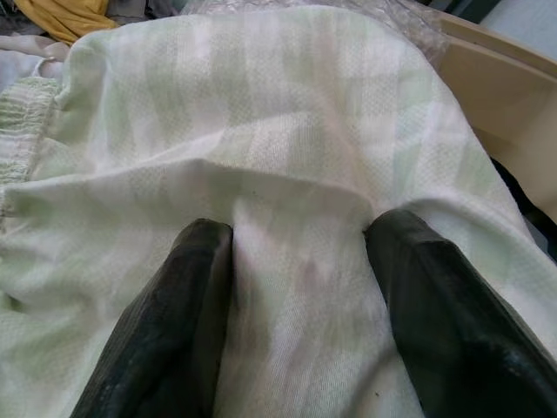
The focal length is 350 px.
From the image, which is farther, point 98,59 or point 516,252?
point 98,59

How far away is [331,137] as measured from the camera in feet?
0.33

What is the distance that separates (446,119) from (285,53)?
0.173ft

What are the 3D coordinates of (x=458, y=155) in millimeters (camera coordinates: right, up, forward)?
(53, 14, 103)

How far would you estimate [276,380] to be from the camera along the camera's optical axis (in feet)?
0.25

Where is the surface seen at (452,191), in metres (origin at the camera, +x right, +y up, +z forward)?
(0.049, 0.004, 0.098)

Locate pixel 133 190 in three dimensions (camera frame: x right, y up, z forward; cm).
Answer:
(-3.9, 0.4, 9.5)

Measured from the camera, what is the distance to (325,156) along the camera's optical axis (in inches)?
3.80

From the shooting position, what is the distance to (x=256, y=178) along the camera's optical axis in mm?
91

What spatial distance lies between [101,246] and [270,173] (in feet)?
0.17

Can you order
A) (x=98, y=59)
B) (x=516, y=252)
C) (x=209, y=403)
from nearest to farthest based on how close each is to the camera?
(x=209, y=403), (x=516, y=252), (x=98, y=59)

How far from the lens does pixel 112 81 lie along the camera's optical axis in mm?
111

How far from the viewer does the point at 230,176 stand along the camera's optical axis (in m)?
0.09

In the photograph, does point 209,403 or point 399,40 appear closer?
point 209,403

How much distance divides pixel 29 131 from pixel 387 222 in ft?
0.36

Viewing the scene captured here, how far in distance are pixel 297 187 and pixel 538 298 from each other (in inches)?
2.64

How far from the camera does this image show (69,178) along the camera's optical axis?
98 mm

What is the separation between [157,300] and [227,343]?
2.9 cm

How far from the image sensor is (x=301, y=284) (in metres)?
0.09

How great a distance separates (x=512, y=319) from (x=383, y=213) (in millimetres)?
44

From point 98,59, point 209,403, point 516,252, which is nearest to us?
point 209,403

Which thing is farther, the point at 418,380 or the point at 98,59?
the point at 98,59

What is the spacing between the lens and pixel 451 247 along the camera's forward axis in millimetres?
73
